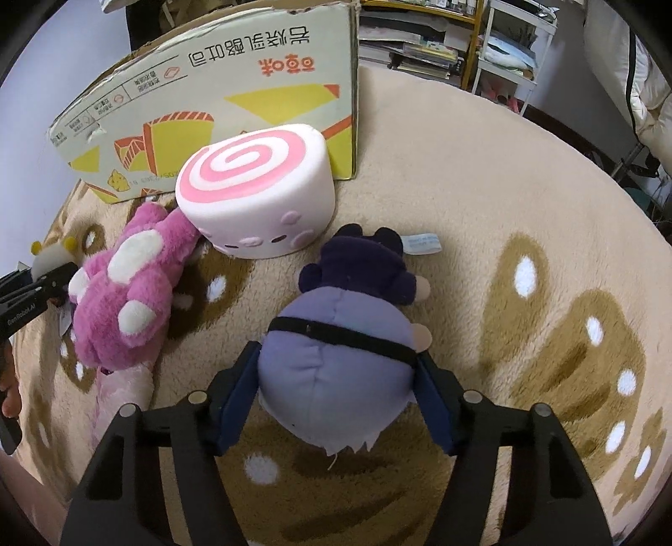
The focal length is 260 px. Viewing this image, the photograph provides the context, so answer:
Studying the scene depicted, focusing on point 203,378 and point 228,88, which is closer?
point 228,88

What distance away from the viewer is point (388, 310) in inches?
4.04

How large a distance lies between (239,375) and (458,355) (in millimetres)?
106

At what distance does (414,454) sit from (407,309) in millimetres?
79

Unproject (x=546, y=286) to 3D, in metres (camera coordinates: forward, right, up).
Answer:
(0.127, 0.137, -0.005)

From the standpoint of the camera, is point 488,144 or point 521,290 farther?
point 488,144

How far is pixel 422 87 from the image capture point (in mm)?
214

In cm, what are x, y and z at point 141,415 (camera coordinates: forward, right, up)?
(5.9, -6.5, -4.6)

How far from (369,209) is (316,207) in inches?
1.75

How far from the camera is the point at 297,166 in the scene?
10.2 centimetres

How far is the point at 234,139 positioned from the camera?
4.50 inches

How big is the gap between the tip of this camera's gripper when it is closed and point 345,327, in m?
0.040

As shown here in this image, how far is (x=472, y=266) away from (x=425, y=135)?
0.117m

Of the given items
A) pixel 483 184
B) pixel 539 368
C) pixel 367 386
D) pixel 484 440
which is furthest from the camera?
pixel 483 184

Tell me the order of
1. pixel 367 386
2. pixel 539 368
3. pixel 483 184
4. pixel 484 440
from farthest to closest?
pixel 483 184 → pixel 539 368 → pixel 367 386 → pixel 484 440

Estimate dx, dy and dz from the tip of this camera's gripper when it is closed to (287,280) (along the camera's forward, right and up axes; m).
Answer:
(0.014, -0.028, 0.036)

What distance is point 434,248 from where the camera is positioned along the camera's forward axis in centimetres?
14.2

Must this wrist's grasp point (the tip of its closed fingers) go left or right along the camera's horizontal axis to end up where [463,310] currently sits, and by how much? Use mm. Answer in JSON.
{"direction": "right", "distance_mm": 69}

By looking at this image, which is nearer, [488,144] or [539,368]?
[539,368]

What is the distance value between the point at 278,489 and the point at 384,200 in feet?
0.605

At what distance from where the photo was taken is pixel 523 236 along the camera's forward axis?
5.56 inches

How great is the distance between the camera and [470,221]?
0.148m

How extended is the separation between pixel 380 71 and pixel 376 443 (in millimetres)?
350

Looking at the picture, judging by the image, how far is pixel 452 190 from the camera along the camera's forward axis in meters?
0.157

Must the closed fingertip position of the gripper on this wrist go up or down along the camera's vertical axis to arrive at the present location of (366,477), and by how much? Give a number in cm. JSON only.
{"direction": "down", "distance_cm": 6.7}

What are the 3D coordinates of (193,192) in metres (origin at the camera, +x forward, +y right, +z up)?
(0.104, -0.067, 0.040)

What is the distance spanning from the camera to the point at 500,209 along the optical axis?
5.90 inches
